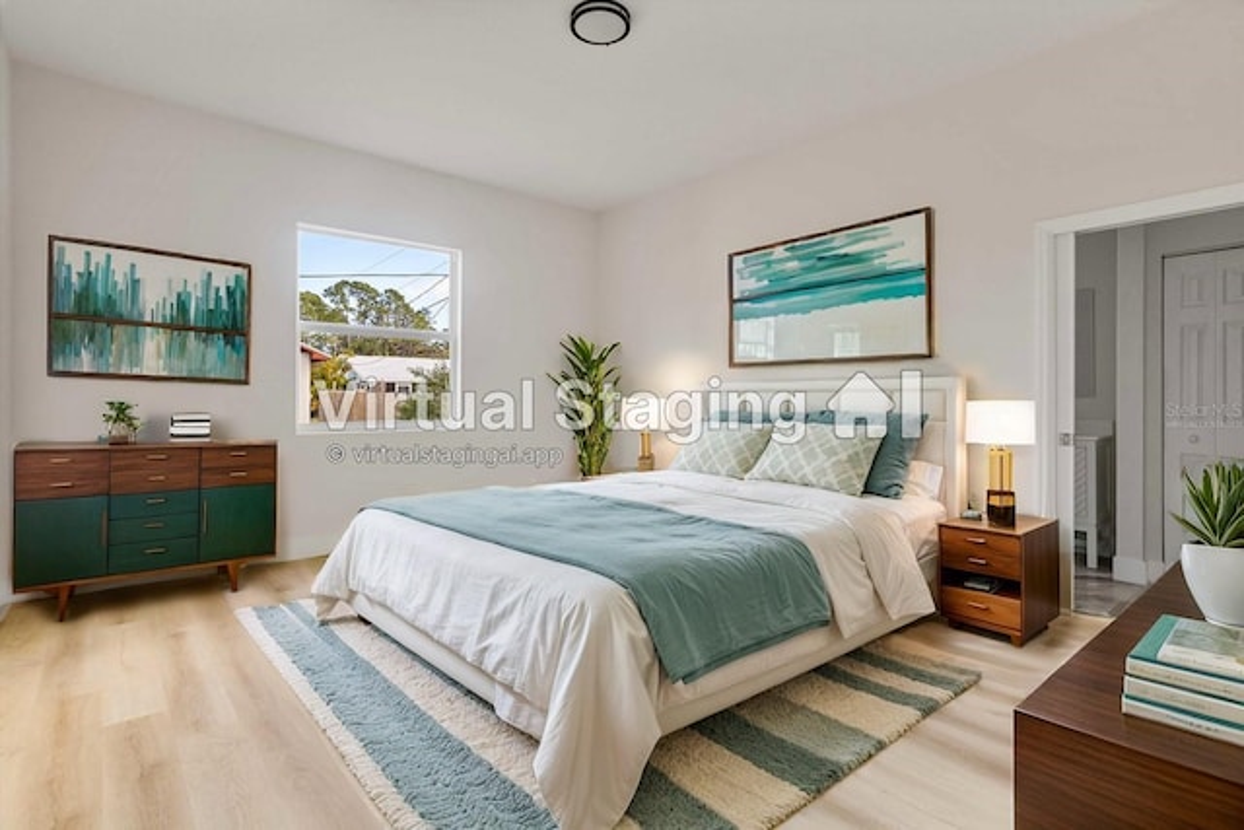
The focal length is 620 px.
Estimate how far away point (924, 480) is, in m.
3.36
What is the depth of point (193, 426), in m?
3.65
